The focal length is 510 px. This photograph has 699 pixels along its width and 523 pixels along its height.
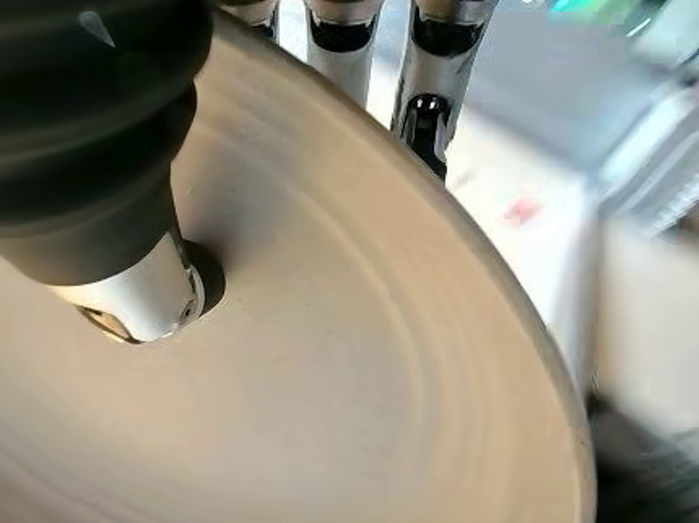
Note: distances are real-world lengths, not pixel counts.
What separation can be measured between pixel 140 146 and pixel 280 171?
0.113 ft

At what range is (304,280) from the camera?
0.376 ft

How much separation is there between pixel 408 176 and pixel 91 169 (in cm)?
4.5

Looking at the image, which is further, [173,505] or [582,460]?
[173,505]

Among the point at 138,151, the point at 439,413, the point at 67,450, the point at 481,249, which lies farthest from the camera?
the point at 67,450

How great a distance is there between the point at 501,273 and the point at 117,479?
0.522 ft

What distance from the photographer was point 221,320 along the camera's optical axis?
131mm

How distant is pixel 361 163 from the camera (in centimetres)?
8.2

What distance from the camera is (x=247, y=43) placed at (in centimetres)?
7.2

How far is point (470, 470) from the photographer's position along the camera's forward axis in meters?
0.126

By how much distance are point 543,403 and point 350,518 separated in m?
0.083

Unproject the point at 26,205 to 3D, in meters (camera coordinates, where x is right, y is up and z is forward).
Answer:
(-0.038, 0.007, 0.055)

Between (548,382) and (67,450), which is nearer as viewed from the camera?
(548,382)

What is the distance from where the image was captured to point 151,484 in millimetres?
173

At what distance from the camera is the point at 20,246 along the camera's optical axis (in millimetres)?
65

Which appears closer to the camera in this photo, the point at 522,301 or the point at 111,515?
the point at 522,301

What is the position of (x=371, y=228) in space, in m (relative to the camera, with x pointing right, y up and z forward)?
(0.004, 0.006, 0.093)

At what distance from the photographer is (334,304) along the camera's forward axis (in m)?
0.117

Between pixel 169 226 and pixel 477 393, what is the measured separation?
7.2cm

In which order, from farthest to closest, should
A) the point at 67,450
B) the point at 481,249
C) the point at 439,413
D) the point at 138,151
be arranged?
the point at 67,450 > the point at 439,413 > the point at 481,249 > the point at 138,151

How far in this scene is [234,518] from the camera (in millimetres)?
170

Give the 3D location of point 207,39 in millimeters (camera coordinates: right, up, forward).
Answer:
(-18, 28, 62)

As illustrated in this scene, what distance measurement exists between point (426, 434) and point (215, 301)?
6.1 centimetres
